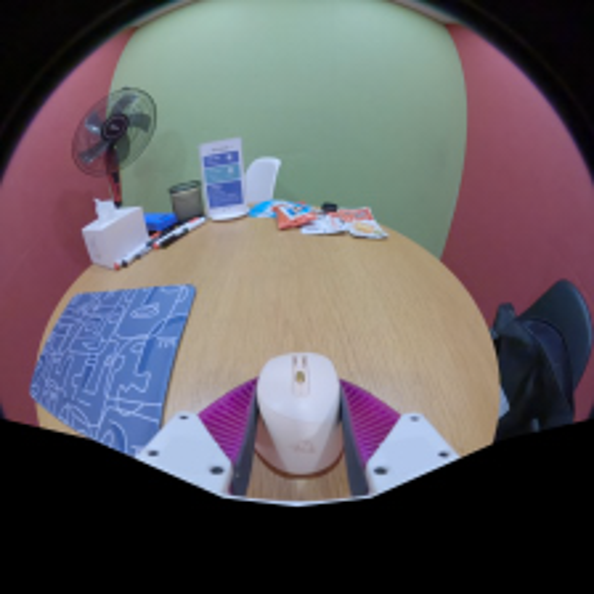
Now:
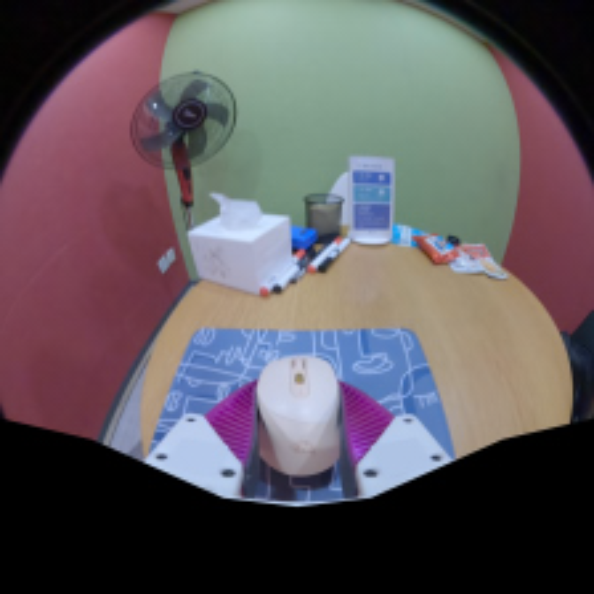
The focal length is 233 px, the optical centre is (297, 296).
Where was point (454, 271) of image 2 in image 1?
[303, 234]
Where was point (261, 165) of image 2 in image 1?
[184, 161]
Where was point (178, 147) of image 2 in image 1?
[109, 155]
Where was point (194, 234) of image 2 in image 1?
[86, 230]
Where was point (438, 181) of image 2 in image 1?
[361, 160]
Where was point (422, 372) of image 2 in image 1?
[177, 319]
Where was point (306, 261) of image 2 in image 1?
[155, 240]
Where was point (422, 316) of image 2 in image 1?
[219, 275]
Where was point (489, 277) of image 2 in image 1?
[355, 237]
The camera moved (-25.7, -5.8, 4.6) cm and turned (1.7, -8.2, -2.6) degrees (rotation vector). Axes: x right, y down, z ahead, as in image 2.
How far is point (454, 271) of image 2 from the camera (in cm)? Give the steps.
Same point in image 1: (303, 234)
Lens distortion: too large to triangulate
Estimated depth ≈ 41.5 cm
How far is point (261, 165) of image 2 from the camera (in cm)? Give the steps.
Same point in image 1: (184, 161)
Lens distortion: too large to triangulate
Estimated depth ≈ 111.4 cm
